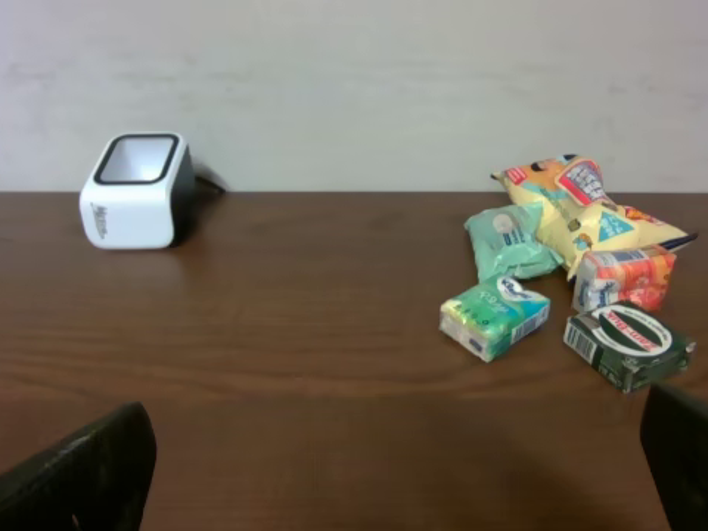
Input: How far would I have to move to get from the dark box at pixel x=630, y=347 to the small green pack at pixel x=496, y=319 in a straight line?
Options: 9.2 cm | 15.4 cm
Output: 9.2 cm
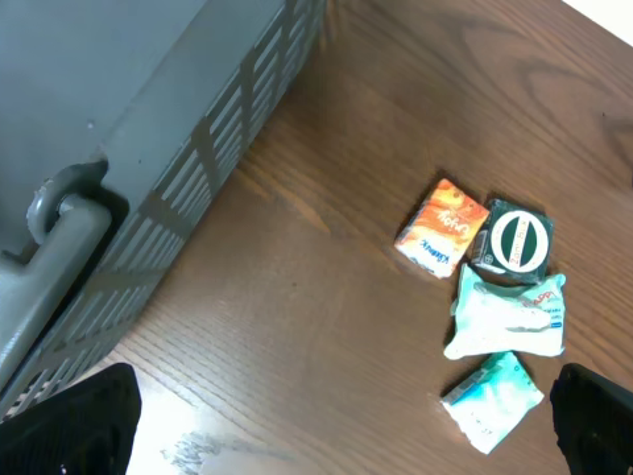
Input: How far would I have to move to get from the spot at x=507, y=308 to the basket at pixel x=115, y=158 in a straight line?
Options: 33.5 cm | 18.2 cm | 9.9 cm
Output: 33.5 cm
